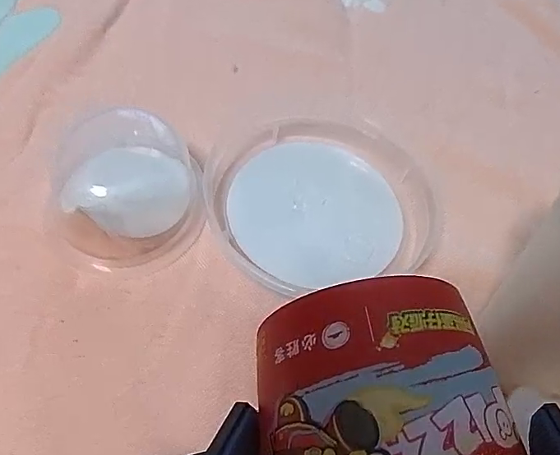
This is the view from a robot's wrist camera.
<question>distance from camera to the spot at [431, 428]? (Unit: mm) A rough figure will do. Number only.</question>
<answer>87</answer>
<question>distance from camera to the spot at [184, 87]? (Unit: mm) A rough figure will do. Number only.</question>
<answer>239</answer>
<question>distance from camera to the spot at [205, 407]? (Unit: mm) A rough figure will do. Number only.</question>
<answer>160</answer>
